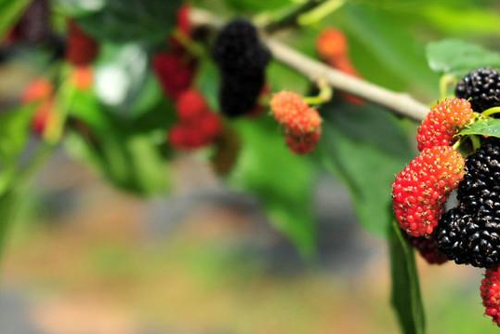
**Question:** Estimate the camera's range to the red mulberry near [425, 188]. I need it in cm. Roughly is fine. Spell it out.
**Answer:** twenty-one centimetres

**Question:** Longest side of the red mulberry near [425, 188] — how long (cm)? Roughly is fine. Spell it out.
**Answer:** two centimetres

